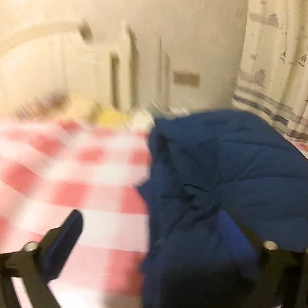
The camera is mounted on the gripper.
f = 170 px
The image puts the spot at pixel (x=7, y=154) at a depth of twenty-four centimetres.
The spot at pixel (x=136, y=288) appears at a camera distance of thirteen centimetres.
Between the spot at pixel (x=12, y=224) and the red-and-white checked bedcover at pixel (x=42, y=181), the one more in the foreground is the spot at pixel (x=12, y=224).
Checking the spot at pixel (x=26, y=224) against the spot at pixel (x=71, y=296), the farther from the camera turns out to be the spot at pixel (x=26, y=224).
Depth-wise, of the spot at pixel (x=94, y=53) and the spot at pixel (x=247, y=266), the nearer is the spot at pixel (x=247, y=266).
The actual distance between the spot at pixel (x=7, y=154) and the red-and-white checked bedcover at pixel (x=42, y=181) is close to ten centimetres.
